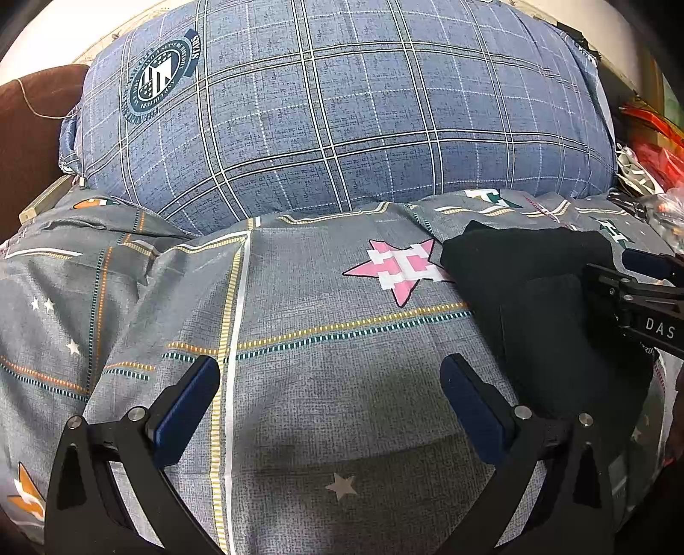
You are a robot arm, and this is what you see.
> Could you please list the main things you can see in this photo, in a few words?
Plaid pillow, patterned bedspread, black cloth item, gripper jaws
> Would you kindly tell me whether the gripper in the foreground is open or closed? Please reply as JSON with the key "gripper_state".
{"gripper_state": "open"}
> How far does the point at 535,299 lie from the point of view of this shot in inches? Number only.
4.9
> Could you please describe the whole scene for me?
The photo shows a bed with a grey bedspread decorated with stars and striped lines, and a blue plaid pillow at the back. A piece of black fabric lies on the right, next to a dark device marked "DAS". The two dark jaws of a gripper reach in from the bottom of the view.
> Say how much deeper the spot at pixel 496,168 sits than the spot at pixel 250,60. (in inches) Number only.
3.4
> Report the depth value at the spot at pixel 207,258. (in inches) Number only.
12.1
> farther from camera: the spot at pixel 387,62 or the spot at pixel 225,452?
spot at pixel 387,62
